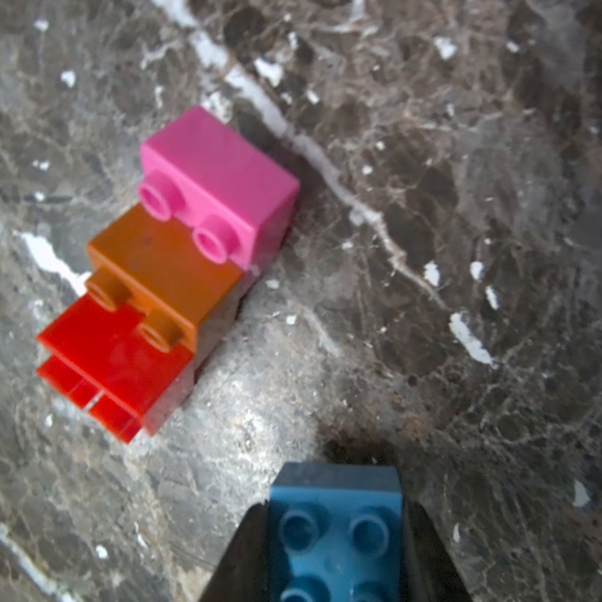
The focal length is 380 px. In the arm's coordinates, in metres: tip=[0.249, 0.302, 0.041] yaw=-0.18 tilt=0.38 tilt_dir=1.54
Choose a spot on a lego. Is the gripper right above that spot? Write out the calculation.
Lego: at (214, 184)
Going straight down, the gripper lands at: (331, 523)
Gap right in the picture ≈ -0.026 m
Gap up in the picture ≈ 0.076 m
Picture right, in the arm's axes = (cos(yaw), sin(yaw)) = (cos(-0.18), sin(-0.18)) = (0.984, -0.179)
Picture up, in the arm's axes = (-sin(yaw), cos(yaw)) = (0.179, 0.984)
Move = gap right · picture right + gap up · picture up = -0.026 · (0.984, -0.179) + 0.076 · (0.179, 0.984) = (-0.012, 0.079) m
Target = tip + move = (0.249, 0.302) + (-0.012, 0.079) = (0.237, 0.381) m
Distance to move = √((-0.012)² + 0.079²) = 0.080 m
Lined up (within 0.02 m)? 0.080 ≥ 0.02, so no
